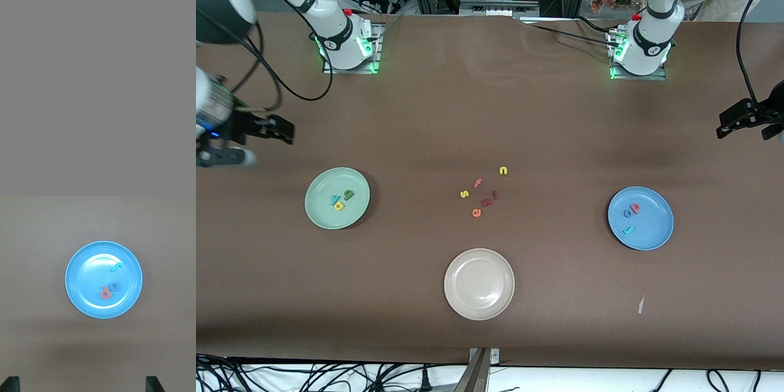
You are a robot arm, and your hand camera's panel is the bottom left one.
The camera is separated from the blue plate near [84, 281] by 0.561 m.
